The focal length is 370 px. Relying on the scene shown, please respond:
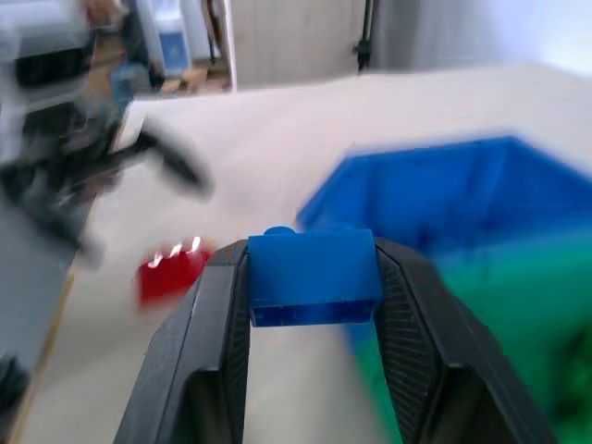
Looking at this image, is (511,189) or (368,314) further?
(511,189)

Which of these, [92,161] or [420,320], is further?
[92,161]

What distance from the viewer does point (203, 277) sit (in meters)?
0.075

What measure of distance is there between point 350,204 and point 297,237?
0.178m

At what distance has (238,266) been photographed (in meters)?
0.080

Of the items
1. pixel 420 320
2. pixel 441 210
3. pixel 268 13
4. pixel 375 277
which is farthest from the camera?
pixel 268 13

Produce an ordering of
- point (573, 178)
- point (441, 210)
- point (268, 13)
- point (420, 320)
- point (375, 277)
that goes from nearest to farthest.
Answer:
point (420, 320), point (375, 277), point (573, 178), point (441, 210), point (268, 13)

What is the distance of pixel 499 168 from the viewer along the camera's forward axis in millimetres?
282

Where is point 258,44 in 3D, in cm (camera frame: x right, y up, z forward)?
(-8.6, 46.6, 96.0)

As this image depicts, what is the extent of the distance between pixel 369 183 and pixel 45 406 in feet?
0.791

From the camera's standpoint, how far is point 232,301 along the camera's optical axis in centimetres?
6.8

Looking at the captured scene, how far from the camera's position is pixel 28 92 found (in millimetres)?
195

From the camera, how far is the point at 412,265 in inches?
2.98

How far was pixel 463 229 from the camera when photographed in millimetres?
290

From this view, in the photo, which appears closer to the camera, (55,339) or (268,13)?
(55,339)

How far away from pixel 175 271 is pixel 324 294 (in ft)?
0.613

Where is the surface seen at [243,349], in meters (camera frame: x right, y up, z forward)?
(-0.009, -0.025, 0.072)

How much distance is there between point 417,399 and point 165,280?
213mm

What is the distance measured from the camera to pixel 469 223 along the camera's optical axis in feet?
0.956

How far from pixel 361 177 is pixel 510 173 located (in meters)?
0.119

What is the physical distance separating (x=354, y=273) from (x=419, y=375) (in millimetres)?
29

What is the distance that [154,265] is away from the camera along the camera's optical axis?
0.825ft

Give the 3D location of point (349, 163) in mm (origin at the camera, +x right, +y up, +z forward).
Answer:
(40, 40, 250)
